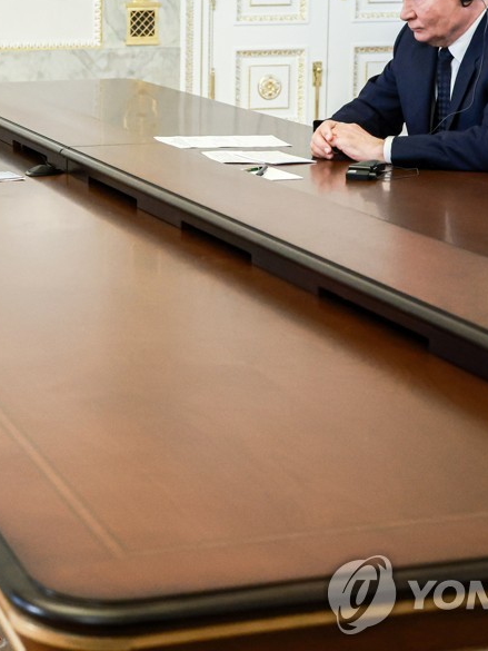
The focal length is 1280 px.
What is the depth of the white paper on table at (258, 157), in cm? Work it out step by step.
Opposite edges: (207, 157), (311, 158)
Physical span ≈ 24.7 cm
Span in pixels = √((311 − 207)² + (158 − 157)²) = 104 px
Depth = focal length × physical span ÷ span in pixels = 1280 × 24.7 ÷ 104 = 304.0 cm
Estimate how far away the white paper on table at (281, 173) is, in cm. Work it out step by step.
Opposite edges: (261, 172), (301, 178)
Physical span ≈ 9.0 cm
Span in pixels = √((301 − 261)² + (178 − 172)²) = 40 px
Depth = focal length × physical span ÷ span in pixels = 1280 × 9.0 ÷ 40 = 288.0 cm
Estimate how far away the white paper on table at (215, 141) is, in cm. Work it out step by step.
Opposite edges: (161, 142), (285, 141)
Physical span ≈ 32.0 cm
Span in pixels = √((285 − 161)² + (142 − 141)²) = 124 px
Depth = focal length × physical span ÷ span in pixels = 1280 × 32.0 ÷ 124 = 330.3 cm
